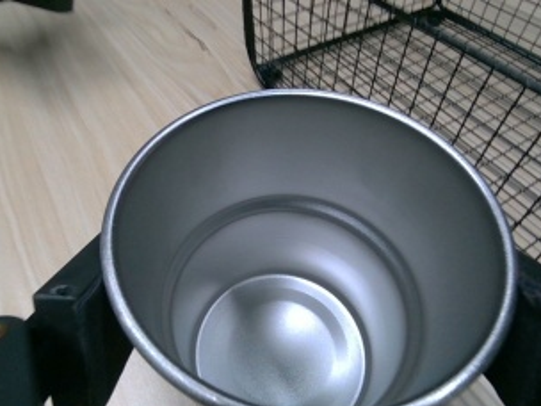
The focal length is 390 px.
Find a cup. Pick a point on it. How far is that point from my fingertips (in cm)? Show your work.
Where the fingertips would meet: at (284, 236), depth: about 11.2 cm
Cup: at (296, 294), depth: about 12.3 cm
Ahead = object depth - fingertip depth = 12.3 - 11.2 = 1.1 cm
Right of the fingertips: about 0.5 cm
Down from the fingertips: about 1.9 cm
Straight-line distance = sqrt(ahead^2 + right^2 + down^2) = sqrt(1.1^2 + 0.5^2 + 1.9^2) = 2.3 cm
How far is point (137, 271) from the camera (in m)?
0.080
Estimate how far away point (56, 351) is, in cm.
6.4
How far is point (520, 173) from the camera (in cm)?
23.9
